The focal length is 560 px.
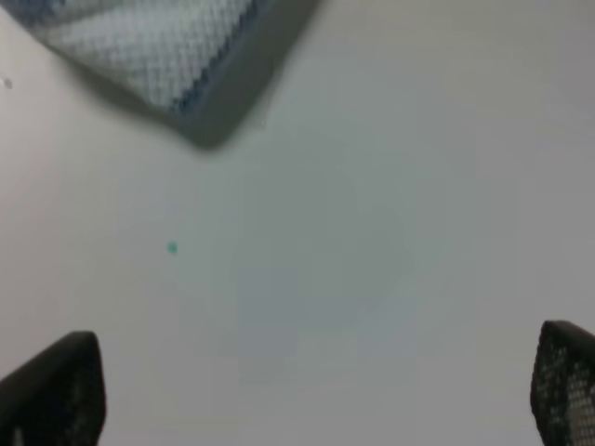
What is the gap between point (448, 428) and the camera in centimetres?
41.1

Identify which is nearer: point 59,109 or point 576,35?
point 59,109

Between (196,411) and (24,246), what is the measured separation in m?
0.158

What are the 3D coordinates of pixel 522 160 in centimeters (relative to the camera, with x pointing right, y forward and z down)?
(17.9, 45.7, -5.0)

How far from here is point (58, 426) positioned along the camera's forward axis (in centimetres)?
10.5

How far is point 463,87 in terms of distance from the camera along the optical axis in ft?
1.497

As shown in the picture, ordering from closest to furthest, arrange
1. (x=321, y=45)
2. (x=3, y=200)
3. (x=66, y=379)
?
(x=66, y=379), (x=3, y=200), (x=321, y=45)

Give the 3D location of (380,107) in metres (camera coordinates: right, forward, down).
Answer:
(0.063, 0.441, -0.090)

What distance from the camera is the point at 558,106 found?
1.542 feet

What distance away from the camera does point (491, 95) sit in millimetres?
460

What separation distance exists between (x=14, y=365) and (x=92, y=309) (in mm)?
59

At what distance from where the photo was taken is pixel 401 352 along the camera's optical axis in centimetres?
41.5

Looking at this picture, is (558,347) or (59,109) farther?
(59,109)

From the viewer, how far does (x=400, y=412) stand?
0.407 meters

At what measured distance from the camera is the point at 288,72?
0.429 meters

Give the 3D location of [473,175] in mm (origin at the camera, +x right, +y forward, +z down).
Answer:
(137, 447, -37)

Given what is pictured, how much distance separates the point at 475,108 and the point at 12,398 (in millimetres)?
426

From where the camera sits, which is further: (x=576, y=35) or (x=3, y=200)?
(x=576, y=35)

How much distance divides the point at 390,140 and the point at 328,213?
77 millimetres

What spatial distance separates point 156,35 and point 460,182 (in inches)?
9.76

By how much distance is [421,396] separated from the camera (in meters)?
0.411

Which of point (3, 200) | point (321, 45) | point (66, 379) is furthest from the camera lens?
point (321, 45)

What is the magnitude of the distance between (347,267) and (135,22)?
0.216 metres
